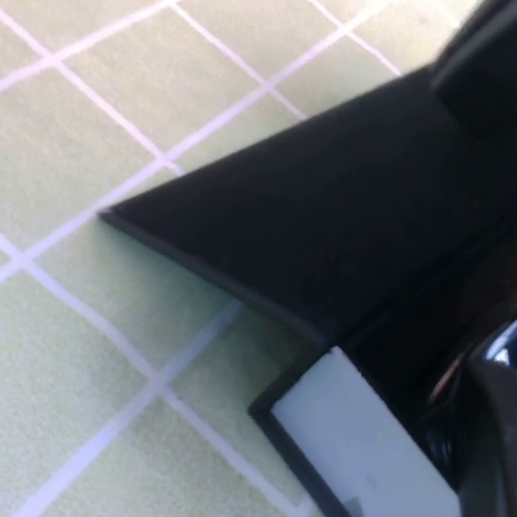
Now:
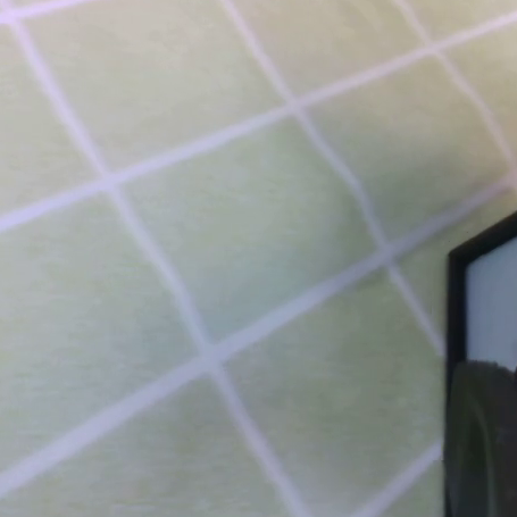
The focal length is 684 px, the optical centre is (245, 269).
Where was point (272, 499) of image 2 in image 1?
out of view
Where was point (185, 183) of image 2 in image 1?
out of view
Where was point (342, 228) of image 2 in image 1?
[102, 374]
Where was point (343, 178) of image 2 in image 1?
[95, 319]
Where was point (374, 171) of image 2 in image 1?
[128, 300]
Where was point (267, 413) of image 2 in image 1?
out of view
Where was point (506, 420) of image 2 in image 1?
on the gripper
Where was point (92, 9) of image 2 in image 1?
out of view
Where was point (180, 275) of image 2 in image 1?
out of view
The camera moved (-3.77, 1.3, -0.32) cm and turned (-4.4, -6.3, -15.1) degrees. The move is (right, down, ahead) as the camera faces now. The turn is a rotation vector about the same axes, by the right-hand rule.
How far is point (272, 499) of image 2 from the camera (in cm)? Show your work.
Match in image 1: out of view, so can't triangulate
Depth by eye ~ 12.2 cm
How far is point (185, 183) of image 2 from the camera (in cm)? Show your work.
Match in image 1: out of view, so can't triangulate
Depth by eye ~ 13.7 cm
